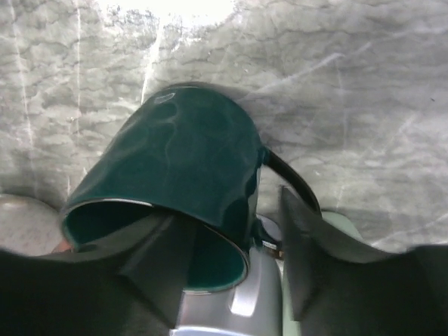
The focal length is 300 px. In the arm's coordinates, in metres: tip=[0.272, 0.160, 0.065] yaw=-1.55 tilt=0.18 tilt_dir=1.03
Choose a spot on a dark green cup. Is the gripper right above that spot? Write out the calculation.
Dark green cup: pixel (189, 155)
Where the gripper would land: (251, 132)
Error right in the image ≈ -0.018 m
Error up in the image ≈ 0.030 m (measured parallel to the ground, though from here the point appears below the landing spot)
Image right, in the arm's axes = (cos(yaw), sin(yaw)) = (cos(-1.55), sin(-1.55)) = (0.021, -1.000)
Image up, in the arm's axes = (-sin(yaw), cos(yaw)) = (1.000, 0.021)
Move = error right × image right + error up × image up = -0.018 × (0.021, -1.000) + 0.030 × (1.000, 0.021) = (0.030, 0.019) m
Target = tip + move = (0.272, 0.160) + (0.030, 0.019) = (0.302, 0.179) m
Length of the move = √(0.030² + 0.019²) = 0.036 m
Lined up (within 0.02 m)? 0.036 ≥ 0.02, so no
